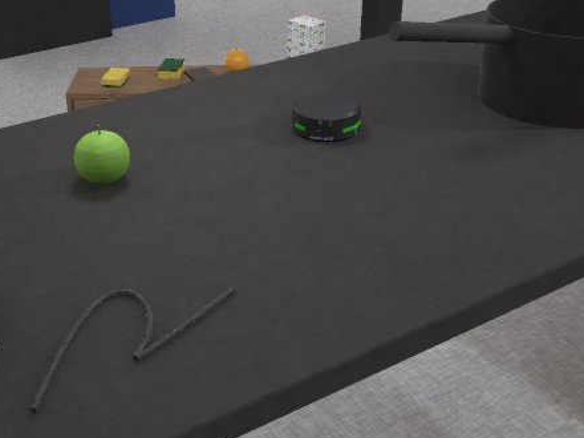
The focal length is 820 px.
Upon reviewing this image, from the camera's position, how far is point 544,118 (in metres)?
1.051

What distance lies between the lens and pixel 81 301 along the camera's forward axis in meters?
0.717

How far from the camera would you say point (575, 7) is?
3.813ft

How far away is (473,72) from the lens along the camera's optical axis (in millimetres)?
1217

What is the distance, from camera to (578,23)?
117.0 centimetres

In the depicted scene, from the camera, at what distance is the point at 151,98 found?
44.33 inches

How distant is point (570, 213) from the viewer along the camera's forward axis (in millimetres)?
871

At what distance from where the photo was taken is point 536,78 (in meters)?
1.031

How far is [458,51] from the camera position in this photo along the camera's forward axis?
1.297 metres

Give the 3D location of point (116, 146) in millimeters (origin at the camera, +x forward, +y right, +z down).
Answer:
(882, -192, -79)
